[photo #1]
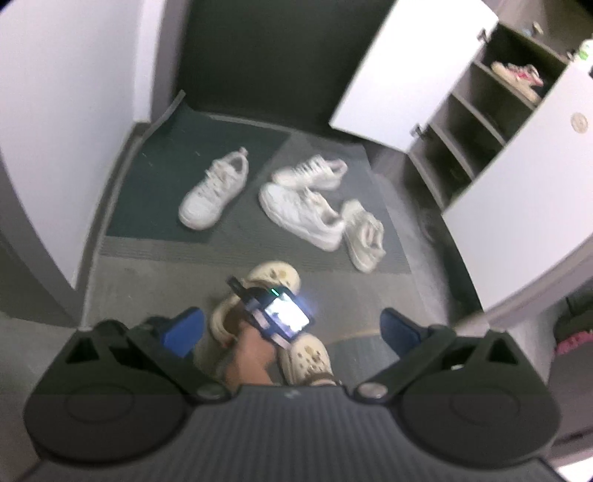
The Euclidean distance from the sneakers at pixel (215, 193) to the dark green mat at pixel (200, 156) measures 264 mm.
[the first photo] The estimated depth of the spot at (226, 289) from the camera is 645 mm.
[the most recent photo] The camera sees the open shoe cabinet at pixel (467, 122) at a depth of 934 mm.
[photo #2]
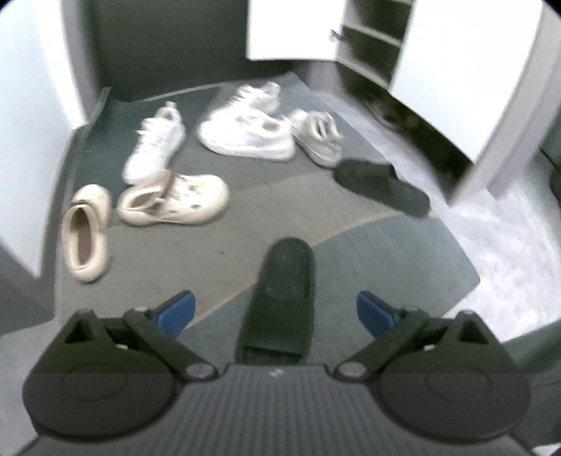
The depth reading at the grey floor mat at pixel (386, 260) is 537 mm.
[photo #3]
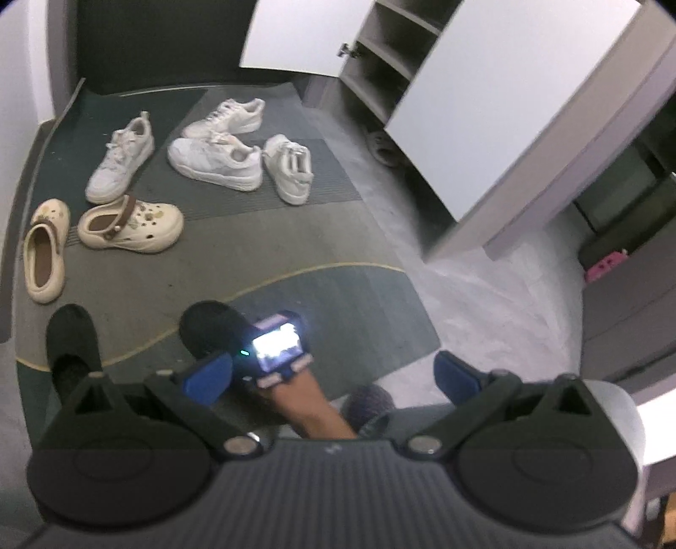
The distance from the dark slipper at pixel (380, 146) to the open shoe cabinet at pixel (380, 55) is 347 mm.
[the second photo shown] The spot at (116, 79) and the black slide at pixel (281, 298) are 1059 mm apart.
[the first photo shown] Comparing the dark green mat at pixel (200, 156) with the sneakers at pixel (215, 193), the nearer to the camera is the sneakers.
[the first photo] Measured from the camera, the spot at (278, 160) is 990 mm away.
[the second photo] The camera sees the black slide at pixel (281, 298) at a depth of 457 mm.
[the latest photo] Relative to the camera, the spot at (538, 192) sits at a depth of 789 mm.
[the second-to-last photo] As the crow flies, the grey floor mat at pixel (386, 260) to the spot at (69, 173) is 933 mm.
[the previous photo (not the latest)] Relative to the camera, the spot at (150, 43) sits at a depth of 730 mm.
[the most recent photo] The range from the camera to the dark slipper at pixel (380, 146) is 1067 mm.
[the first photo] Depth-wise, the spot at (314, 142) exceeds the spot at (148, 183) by 416 mm.
